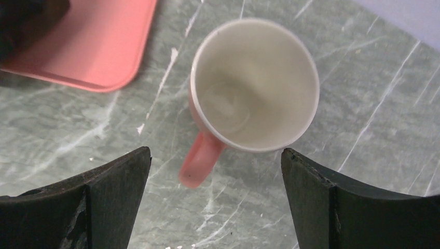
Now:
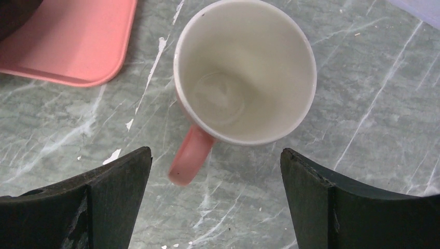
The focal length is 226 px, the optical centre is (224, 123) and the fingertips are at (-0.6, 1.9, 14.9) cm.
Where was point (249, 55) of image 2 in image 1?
[257, 68]
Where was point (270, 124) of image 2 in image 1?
[276, 133]
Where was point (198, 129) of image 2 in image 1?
[209, 134]
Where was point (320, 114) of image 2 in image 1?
[321, 126]
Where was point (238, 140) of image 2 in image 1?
[245, 147]
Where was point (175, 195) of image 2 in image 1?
[180, 198]
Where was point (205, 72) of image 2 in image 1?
[213, 82]
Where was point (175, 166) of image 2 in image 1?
[186, 170]
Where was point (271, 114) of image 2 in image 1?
[277, 124]
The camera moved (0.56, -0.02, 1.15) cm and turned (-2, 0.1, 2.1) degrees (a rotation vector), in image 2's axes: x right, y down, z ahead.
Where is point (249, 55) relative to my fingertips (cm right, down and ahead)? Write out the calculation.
Match in image 1: (257, 68)
Lens distortion: small
Corrected for the turn = (257, 68) rotated by (2, -0.1, -2.1) degrees = (255, 58)
Parallax in x = 255 - 249 = 6 px, too small to triangulate
Estimated depth ~ 16.9 cm
Right of the camera = (x - centre x) * depth / focal length = (249 - 224) * 16.9 / 226 = 1.9 cm
Down from the camera = (y - centre y) * depth / focal length = (55 - 123) * 16.9 / 226 = -5.1 cm
Offset = (right, down, depth) - fingertips = (1.9, -5.1, 16.9) - (-0.6, 1.9, 14.9) = (2.5, -7.0, 2.0) cm
Between the fingers? no
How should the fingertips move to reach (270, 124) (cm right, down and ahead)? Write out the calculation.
Match in image 1: (276, 133)
Lens distortion: small
Corrected for the turn = (276, 133) rotated by (2, -0.1, -2.1) degrees = (276, 123)
Parallax in x = 276 - 270 = 6 px, too small to triangulate
Estimated depth ~ 14.7 cm
Right of the camera = (x - centre x) * depth / focal length = (270 - 224) * 14.7 / 226 = 3.0 cm
Down from the camera = (y - centre y) * depth / focal length = (124 - 123) * 14.7 / 226 = 0.1 cm
Offset = (right, down, depth) - fingertips = (3.0, 0.1, 14.7) - (-0.6, 1.9, 14.9) = (3.6, -1.8, -0.2) cm
Between the fingers? maybe
